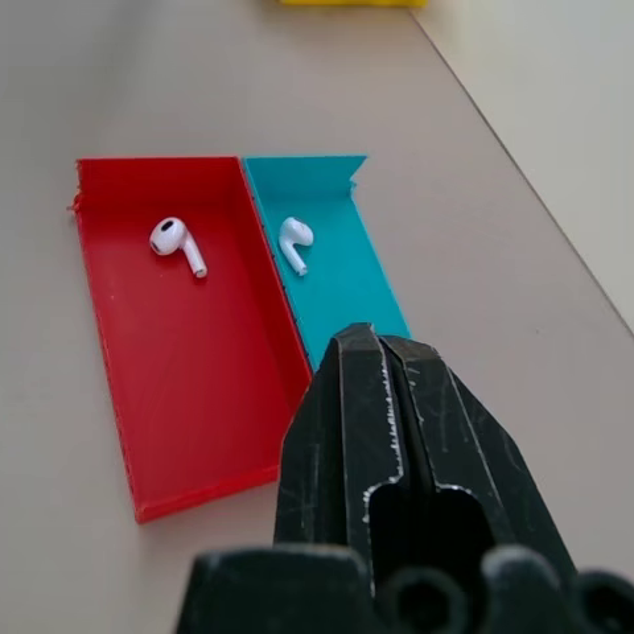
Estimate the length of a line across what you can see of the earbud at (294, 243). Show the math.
Real size ≈ 2.4 cm
Edge pixels: (291, 265), (299, 221)
Size in pixels = √((299 − 291)² + (265 − 221)²) = 45 px
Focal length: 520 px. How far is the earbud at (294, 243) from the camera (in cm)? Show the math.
Distance = focal length × real size ÷ size in pixels = 520 × 2.4 ÷ 45 = 27.7 cm
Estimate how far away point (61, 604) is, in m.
0.175
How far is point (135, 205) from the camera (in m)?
0.252
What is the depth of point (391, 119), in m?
0.359
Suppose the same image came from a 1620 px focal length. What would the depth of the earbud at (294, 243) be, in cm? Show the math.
Distance = focal length × real size ÷ size in pixels = 1620 × 2.4 ÷ 45 = 86.4 cm
